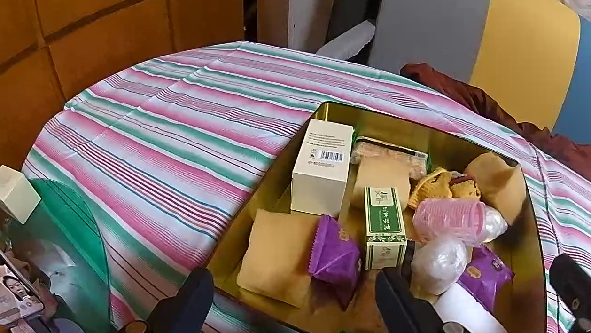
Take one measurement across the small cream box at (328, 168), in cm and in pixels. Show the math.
Actual size ≈ 4.8 cm
Edges: (295, 163), (347, 172)
Size in pixels = √((347 - 295)² + (172 - 163)²) = 53 px
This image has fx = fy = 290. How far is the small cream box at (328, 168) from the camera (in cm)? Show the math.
Depth = focal length · actual size / size in pixels = 290 · 4.8 / 53 = 26.3 cm
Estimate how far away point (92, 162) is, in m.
0.339
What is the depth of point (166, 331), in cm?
7.1
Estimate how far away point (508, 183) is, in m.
0.242
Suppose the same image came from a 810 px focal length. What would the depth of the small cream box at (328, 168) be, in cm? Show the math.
Depth = focal length · actual size / size in pixels = 810 · 4.8 / 53 = 73.4 cm
